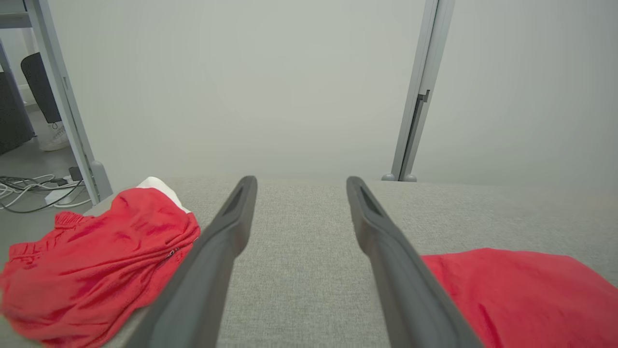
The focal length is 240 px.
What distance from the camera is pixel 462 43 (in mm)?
595

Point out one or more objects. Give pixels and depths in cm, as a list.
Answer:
- garment (521, 294): 18.3 cm

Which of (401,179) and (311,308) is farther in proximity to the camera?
(401,179)

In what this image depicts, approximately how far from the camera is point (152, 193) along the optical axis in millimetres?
271

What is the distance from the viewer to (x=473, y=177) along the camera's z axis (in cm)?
75.5

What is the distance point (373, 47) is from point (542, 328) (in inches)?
24.25

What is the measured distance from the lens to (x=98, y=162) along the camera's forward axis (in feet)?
2.543

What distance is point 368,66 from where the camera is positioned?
62.5 cm

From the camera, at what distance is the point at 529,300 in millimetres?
178

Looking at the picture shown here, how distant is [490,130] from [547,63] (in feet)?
0.711

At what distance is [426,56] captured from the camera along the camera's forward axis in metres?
0.619

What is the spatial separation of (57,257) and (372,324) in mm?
291

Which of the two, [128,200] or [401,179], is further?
[401,179]

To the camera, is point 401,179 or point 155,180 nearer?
point 155,180

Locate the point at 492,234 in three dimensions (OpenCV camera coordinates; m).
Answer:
(0.243, 0.087, 0.306)

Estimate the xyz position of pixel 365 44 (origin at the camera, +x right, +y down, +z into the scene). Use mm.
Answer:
(147, -316, 603)

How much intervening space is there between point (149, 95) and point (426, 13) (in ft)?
2.547

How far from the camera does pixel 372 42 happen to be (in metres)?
0.601
